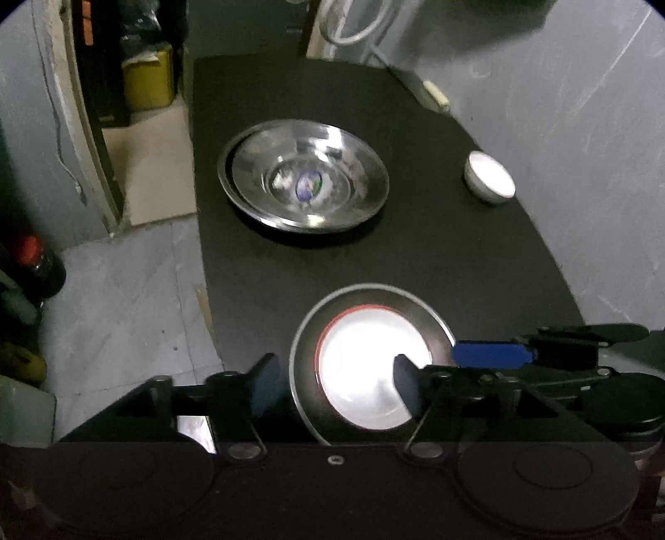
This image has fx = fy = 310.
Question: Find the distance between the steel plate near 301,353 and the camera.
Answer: 18.9 cm from the camera.

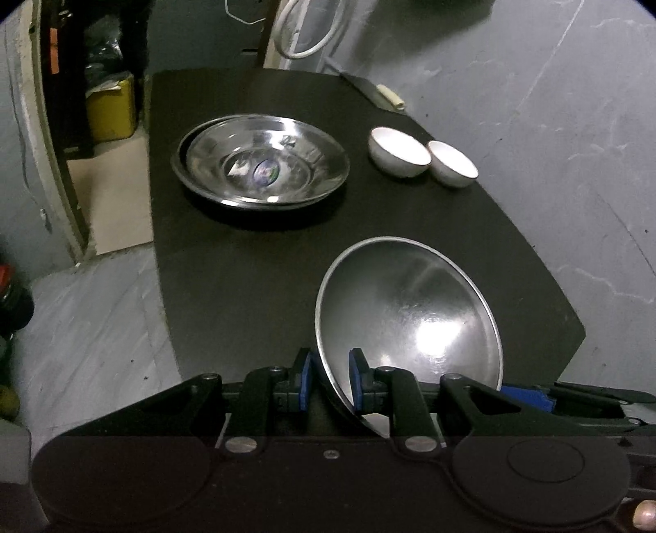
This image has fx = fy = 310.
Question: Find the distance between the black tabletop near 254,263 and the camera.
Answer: 23.4 cm from the camera.

